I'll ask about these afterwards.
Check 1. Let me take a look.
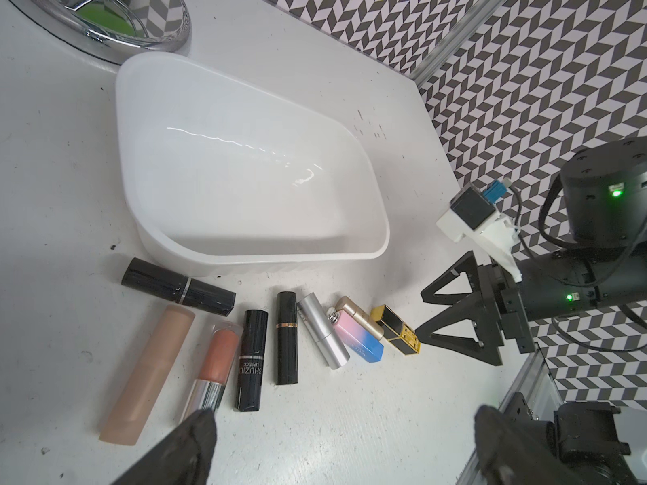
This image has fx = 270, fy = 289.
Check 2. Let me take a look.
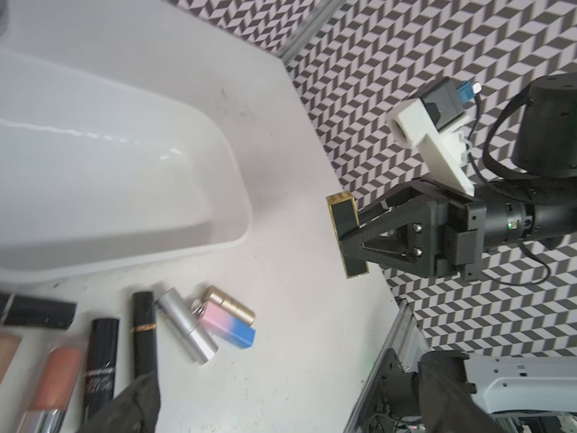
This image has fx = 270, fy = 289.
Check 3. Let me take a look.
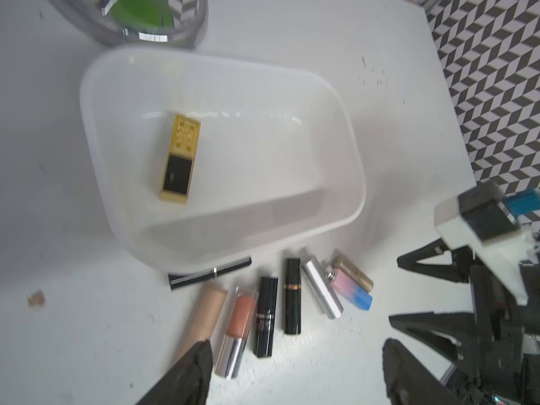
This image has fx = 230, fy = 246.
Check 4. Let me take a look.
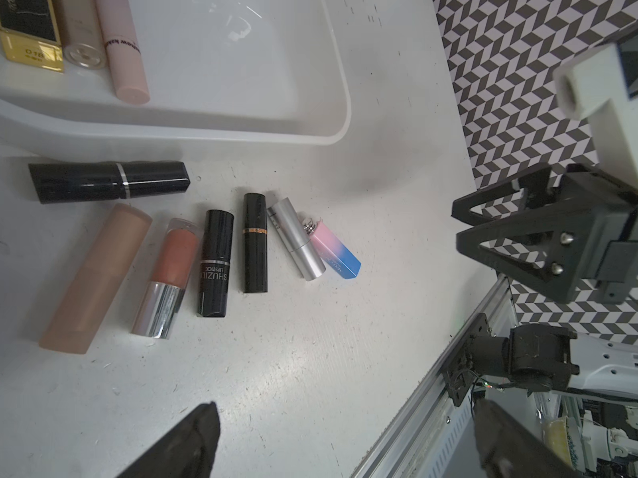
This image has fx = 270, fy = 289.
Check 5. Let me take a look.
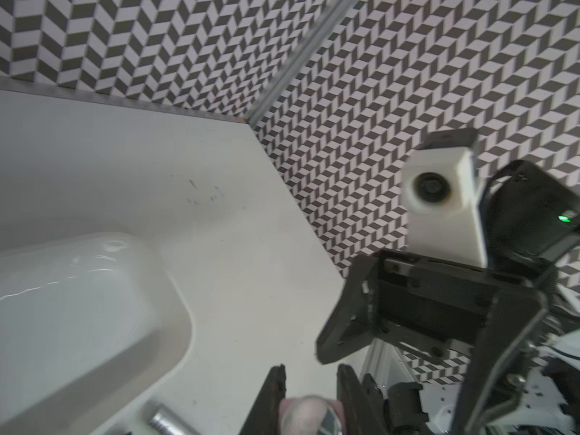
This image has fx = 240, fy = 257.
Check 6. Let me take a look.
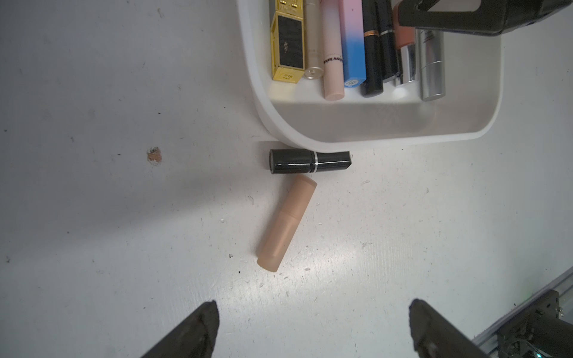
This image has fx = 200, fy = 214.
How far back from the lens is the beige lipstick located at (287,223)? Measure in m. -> 0.19m
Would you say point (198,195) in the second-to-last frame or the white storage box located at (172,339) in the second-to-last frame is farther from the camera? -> point (198,195) in the second-to-last frame
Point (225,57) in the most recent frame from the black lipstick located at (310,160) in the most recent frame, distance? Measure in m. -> 0.11m
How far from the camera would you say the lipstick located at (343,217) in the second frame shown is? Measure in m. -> 0.25m
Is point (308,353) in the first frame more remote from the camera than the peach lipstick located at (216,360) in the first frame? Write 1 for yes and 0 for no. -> 1
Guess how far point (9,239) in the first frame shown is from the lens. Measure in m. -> 0.18m
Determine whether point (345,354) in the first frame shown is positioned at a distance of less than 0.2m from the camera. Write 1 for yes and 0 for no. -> 0
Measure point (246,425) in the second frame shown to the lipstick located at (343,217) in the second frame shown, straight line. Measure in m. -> 0.23m
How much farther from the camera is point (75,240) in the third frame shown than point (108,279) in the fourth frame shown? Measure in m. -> 0.03m
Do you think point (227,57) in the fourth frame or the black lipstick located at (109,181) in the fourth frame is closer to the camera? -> the black lipstick located at (109,181) in the fourth frame
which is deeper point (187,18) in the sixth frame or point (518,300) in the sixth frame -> point (518,300) in the sixth frame
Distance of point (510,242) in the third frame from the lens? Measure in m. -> 0.15m
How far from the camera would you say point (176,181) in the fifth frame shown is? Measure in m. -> 0.48m
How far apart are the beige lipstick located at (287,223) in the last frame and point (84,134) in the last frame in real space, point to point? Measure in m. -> 0.16m
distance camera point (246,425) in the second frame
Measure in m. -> 0.29m
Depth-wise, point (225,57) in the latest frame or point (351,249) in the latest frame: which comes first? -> point (225,57) in the latest frame
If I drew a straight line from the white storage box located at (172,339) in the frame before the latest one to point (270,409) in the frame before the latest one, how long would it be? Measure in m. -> 0.29m
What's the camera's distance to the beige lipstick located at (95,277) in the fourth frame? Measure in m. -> 0.16m
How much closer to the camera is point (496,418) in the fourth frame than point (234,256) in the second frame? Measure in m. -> 0.30m
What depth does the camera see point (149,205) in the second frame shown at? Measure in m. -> 0.30m
